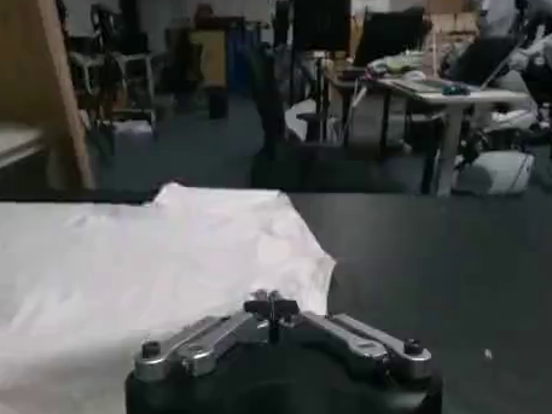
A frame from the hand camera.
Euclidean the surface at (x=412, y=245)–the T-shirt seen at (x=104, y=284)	34.8 cm.
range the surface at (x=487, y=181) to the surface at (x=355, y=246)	262.9 cm.
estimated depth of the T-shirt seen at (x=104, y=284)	39.1 cm.
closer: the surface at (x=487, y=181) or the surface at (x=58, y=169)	The surface at (x=58, y=169).
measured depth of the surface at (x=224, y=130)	464.2 cm.
